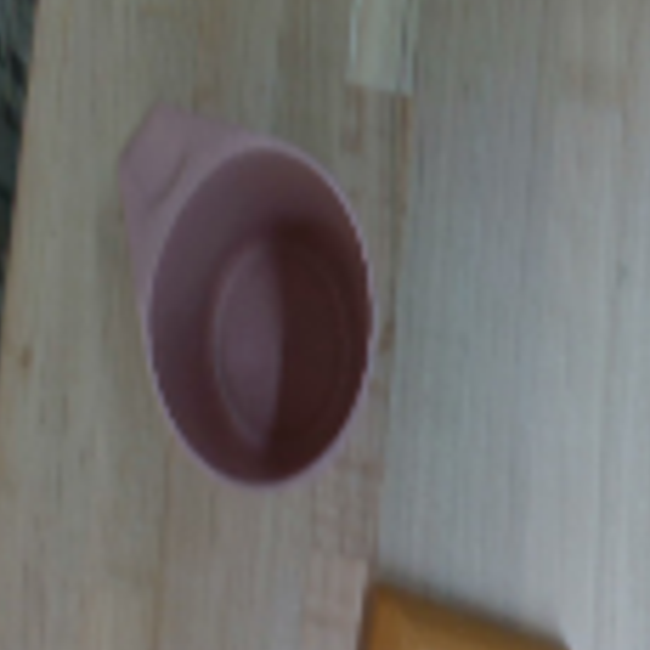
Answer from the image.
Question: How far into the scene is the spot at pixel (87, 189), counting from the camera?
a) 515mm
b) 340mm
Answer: b

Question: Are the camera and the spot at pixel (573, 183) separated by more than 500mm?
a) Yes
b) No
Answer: b

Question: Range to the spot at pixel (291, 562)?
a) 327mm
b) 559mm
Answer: a

